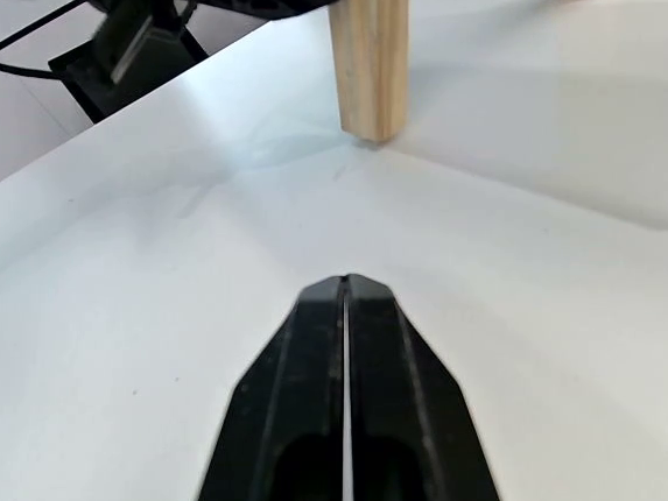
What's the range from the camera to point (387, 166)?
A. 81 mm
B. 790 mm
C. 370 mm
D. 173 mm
D.
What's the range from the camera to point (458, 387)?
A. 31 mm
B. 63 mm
B.
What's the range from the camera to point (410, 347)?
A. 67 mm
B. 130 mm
A.
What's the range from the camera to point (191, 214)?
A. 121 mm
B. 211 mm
B.
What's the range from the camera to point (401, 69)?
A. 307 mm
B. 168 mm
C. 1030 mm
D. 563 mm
B.
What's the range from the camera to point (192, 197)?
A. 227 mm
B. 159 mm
A.
